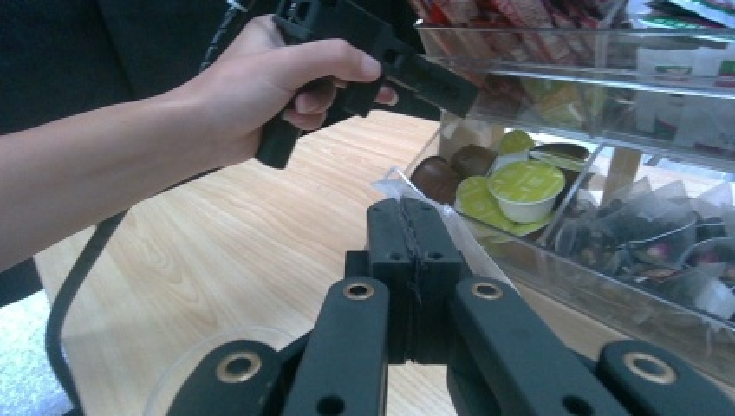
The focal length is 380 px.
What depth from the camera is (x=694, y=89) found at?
191mm

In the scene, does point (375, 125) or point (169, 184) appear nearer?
point (169, 184)

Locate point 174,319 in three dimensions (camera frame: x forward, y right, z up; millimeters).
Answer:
(326, -168, -98)

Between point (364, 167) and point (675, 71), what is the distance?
0.392 meters

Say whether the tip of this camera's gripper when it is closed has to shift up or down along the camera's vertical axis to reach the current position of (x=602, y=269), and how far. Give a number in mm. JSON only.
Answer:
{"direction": "down", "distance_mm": 32}

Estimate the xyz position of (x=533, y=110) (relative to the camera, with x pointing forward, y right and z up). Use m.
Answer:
(0.283, 0.125, 0.073)

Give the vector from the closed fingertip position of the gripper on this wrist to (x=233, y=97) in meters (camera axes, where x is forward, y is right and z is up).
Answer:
(0.104, -0.086, 0.070)

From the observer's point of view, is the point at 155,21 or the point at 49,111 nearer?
the point at 49,111

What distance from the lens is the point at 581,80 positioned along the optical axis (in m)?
0.237

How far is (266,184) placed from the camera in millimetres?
536

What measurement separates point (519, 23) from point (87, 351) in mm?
407

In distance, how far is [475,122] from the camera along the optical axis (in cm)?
34.9

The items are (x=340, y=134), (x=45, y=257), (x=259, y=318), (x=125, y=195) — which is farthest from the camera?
(x=340, y=134)

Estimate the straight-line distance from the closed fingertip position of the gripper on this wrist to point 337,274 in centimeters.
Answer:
25.4

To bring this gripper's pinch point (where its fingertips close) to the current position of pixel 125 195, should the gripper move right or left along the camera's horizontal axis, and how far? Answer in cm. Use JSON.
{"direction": "left", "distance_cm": 15.8}

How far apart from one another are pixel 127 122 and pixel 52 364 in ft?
0.753

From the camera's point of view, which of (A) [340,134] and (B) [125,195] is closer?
(B) [125,195]

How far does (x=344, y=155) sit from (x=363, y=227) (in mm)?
209

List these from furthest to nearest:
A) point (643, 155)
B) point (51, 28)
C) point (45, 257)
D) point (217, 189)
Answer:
1. point (51, 28)
2. point (217, 189)
3. point (45, 257)
4. point (643, 155)

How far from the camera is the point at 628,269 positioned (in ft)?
0.759

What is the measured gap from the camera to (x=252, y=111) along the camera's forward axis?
0.222 meters

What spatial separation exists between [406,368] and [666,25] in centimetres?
25.4

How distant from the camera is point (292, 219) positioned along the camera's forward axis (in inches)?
17.60

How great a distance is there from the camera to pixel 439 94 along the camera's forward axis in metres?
0.248

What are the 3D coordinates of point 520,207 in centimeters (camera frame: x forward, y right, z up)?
(27.1, 11.1, 0.0)

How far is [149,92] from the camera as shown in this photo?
3.601ft

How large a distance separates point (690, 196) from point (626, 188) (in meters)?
0.035
